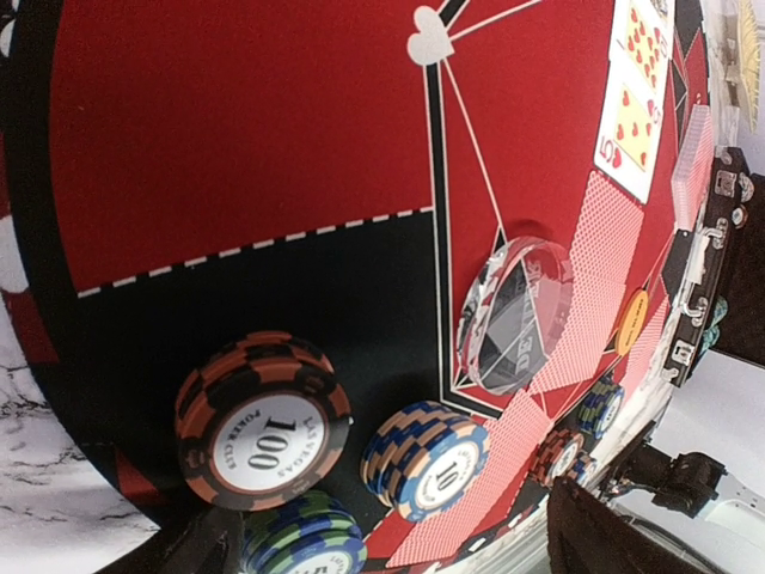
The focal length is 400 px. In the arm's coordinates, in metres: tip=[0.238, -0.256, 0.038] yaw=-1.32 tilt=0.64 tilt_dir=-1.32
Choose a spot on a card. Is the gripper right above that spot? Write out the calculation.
Card: pixel (634, 114)
Spot straight below the gripper: (334, 442)
Offset right in the image: about 0.178 m
Offset up in the image: about 0.099 m
Image right, in the arm's axes = (cos(yaw), sin(yaw)) = (cos(-1.32), sin(-1.32)) = (0.248, -0.969)
Image up, in the arm's axes = (-sin(yaw), cos(yaw)) = (0.969, 0.248)
Move = offset right * image right + offset up * image up = 0.178 * (0.248, -0.969) + 0.099 * (0.969, 0.248) = (0.140, -0.148) m
Goal = tip + move = (0.238, -0.256) + (0.140, -0.148) = (0.378, -0.404) m
Distance to move = sqrt(0.140^2 + (-0.148)^2) = 0.204 m
Lined up (within 0.02 m)? 0.204 >= 0.02, so no
